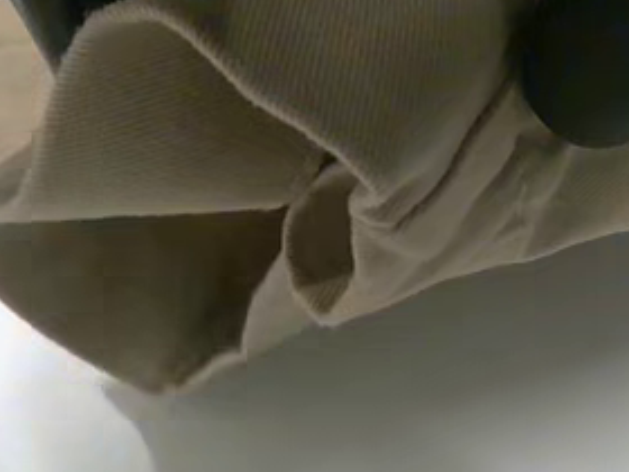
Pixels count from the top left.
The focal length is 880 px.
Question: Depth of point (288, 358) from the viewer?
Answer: 0.264 metres.

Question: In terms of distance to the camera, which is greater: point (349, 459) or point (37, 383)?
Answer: Point (37, 383).

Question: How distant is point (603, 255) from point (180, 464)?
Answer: 0.133 metres.

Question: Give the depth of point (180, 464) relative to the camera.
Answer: 0.248 metres.

